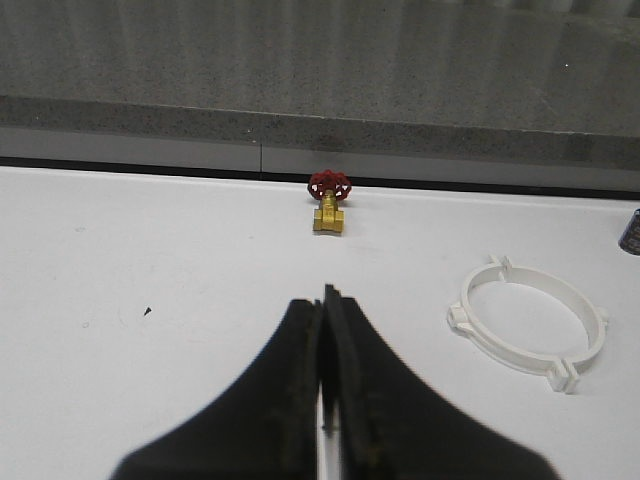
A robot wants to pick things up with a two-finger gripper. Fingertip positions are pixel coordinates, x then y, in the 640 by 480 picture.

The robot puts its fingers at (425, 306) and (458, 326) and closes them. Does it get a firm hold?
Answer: No

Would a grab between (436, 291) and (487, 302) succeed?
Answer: Yes

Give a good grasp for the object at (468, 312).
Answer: [[574, 342], [610, 360]]

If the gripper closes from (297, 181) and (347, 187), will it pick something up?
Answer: No

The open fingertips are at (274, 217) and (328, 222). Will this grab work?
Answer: No

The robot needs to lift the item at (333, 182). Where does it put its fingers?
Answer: [[310, 205], [346, 208]]

